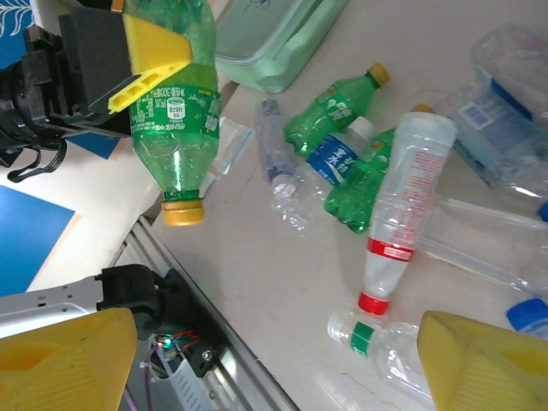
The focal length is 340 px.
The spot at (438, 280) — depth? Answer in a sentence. Its depth is about 33.7 cm.
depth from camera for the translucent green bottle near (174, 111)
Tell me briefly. Approximately 21.3 cm.
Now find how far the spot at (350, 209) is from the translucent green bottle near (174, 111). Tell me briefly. Estimated: 23.1 cm.
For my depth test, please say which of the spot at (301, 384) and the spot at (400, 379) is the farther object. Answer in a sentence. The spot at (301, 384) is more distant.
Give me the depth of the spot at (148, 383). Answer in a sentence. I'd say 54.6 cm.
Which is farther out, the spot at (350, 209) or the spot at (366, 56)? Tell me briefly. The spot at (366, 56), I'd say.
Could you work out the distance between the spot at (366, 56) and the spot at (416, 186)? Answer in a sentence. It's about 29.5 cm.
